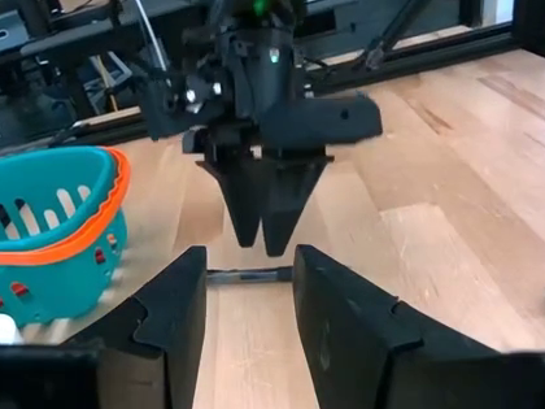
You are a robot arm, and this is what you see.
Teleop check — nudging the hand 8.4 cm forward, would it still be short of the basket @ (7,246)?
Yes
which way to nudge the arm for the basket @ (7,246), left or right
Pretty sure it's left.
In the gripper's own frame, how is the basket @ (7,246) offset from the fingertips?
It's 15.2 cm left, 7.8 cm down and 15.9 cm forward in the gripper's frame.
